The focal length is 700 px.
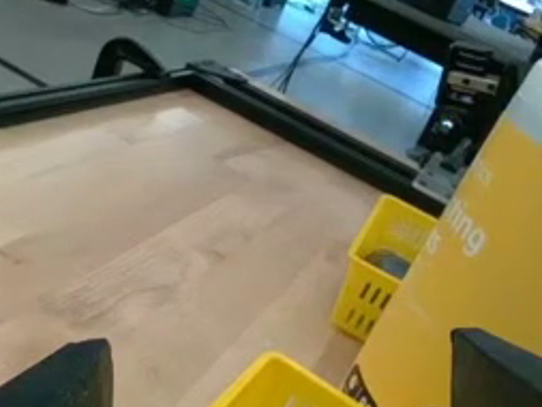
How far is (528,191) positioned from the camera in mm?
281

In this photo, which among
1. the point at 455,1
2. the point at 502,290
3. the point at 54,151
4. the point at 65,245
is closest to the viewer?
the point at 502,290

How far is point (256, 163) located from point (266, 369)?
406 mm

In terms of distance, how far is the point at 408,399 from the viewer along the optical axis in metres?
0.319

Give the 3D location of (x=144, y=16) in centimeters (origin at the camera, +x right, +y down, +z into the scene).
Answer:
(-88.9, -130.4, 483.8)

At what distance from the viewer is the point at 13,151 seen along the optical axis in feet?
1.672

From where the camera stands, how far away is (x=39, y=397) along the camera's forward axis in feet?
0.253

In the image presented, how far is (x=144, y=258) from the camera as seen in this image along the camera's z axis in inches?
17.79

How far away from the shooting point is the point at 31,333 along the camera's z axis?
1.124ft

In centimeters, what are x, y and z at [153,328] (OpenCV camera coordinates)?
(-6.7, 7.1, 38.8)

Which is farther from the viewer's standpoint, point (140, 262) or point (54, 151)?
point (54, 151)

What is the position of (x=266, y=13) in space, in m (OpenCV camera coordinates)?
(-0.044, -1.395, 5.200)

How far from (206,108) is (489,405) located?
2.364ft

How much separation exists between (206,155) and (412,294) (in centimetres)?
36.9

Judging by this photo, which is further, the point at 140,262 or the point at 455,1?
the point at 455,1

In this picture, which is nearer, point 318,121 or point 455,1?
point 318,121

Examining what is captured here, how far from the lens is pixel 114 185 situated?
1.741 ft

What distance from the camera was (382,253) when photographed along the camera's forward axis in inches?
20.98

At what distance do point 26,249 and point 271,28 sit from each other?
16.225 feet

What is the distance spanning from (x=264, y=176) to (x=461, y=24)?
743mm

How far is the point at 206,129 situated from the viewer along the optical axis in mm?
727

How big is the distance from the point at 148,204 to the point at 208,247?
0.200ft

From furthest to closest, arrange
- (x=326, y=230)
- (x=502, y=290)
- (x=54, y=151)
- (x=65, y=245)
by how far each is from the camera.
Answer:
(x=326, y=230)
(x=54, y=151)
(x=65, y=245)
(x=502, y=290)
